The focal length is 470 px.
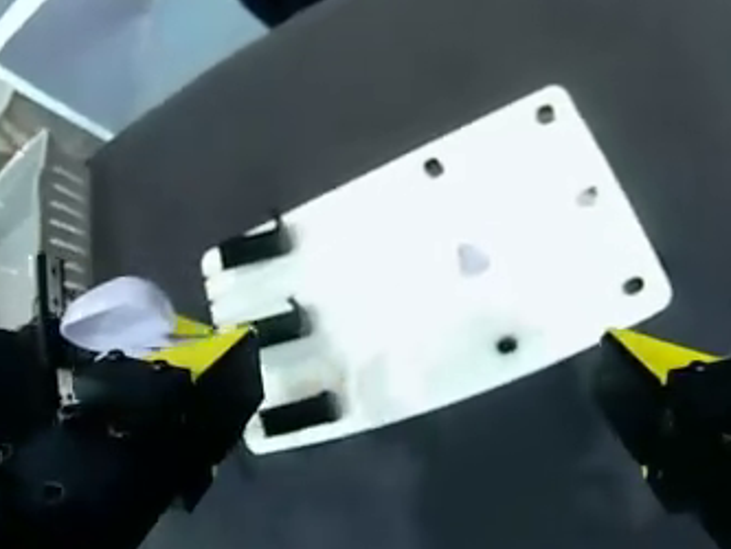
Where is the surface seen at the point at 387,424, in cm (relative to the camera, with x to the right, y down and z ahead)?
(1.1, 9.7, 28.9)

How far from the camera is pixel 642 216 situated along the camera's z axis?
241mm

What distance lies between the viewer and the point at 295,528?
0.306 metres

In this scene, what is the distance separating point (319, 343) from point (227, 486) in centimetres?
15.1

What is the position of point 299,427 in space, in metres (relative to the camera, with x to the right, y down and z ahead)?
(-0.045, 0.100, 0.292)

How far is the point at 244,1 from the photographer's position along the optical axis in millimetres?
798

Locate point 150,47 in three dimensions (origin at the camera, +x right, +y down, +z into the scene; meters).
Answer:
(-0.934, -0.865, 1.615)

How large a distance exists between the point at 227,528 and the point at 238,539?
0.041 ft

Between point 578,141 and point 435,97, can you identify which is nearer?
point 578,141

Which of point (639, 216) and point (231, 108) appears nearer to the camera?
point (639, 216)

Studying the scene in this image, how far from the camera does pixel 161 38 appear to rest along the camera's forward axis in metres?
1.596

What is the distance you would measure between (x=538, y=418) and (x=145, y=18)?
214.7cm

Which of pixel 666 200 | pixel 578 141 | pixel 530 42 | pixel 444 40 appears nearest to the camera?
pixel 666 200

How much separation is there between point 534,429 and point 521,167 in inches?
6.36

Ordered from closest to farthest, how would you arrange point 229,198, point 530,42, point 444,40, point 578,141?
point 578,141 < point 530,42 < point 444,40 < point 229,198

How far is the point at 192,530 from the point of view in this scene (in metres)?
0.343

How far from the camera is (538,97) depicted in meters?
0.272

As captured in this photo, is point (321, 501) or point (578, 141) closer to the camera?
point (578, 141)

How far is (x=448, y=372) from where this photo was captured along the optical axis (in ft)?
0.900

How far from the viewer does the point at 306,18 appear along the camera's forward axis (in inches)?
14.61

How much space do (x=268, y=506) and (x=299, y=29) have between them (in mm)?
394

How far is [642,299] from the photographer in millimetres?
232

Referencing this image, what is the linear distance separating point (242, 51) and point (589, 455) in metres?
0.432
